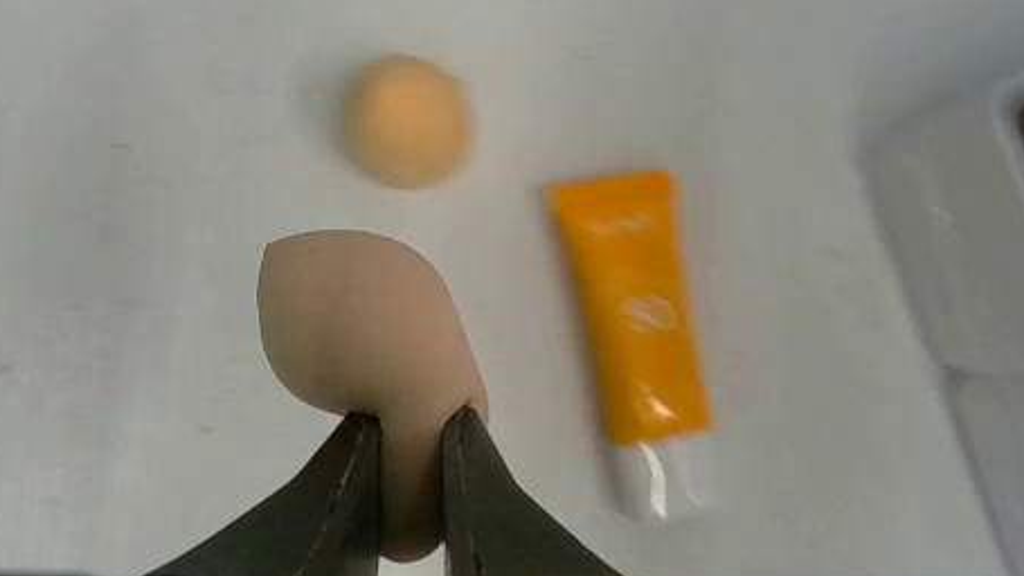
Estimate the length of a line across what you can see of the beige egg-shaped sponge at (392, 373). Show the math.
True size ≈ 2.5 cm
Opposite edges: (329, 412), (464, 330)
Apparent size = √((464 − 329)² + (412 − 330)²) = 158 px
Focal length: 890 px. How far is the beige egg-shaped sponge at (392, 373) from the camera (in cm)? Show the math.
Distance from the camera = focal length × true size ÷ apparent size = 890 × 2.5 ÷ 158 = 14.1 cm
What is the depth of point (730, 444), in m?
0.323
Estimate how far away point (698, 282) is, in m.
0.322
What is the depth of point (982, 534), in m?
0.330
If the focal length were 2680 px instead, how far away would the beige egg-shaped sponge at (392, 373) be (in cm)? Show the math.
Distance from the camera = focal length × true size ÷ apparent size = 2680 × 2.5 ÷ 158 = 42.4 cm
